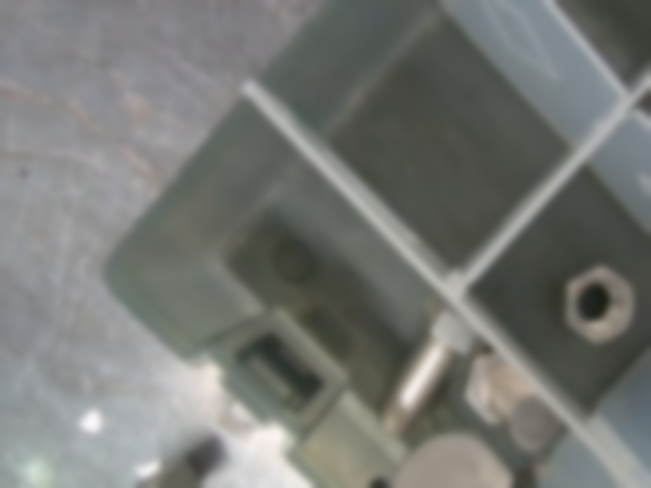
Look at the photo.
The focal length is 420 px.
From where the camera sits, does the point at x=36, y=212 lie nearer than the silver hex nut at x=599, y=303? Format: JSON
{"answer": false}
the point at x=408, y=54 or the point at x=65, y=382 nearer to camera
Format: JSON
{"answer": "point at x=408, y=54"}
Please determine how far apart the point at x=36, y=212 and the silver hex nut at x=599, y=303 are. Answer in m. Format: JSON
{"answer_m": 0.220}
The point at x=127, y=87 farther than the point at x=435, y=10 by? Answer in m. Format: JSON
{"answer_m": 0.040}
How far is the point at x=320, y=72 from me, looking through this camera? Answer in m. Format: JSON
{"answer_m": 0.138}
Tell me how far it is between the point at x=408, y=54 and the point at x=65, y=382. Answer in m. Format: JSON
{"answer_m": 0.182}
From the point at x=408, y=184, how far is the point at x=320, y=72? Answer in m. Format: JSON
{"answer_m": 0.047}
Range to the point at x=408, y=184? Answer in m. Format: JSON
{"answer_m": 0.159}
